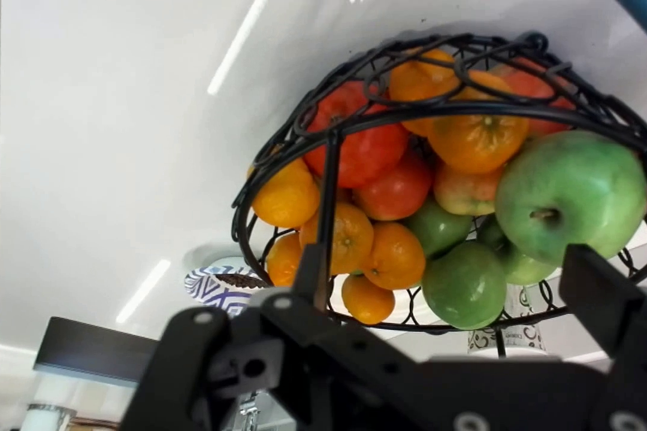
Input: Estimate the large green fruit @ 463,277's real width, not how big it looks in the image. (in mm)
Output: 65 millimeters.
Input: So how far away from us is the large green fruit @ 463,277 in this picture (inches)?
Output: 13.2 inches.
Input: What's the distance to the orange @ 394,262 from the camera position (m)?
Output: 0.326 meters.
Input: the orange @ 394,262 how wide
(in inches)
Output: 1.7 inches.
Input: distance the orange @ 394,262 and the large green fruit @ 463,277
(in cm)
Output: 5.6 centimeters.
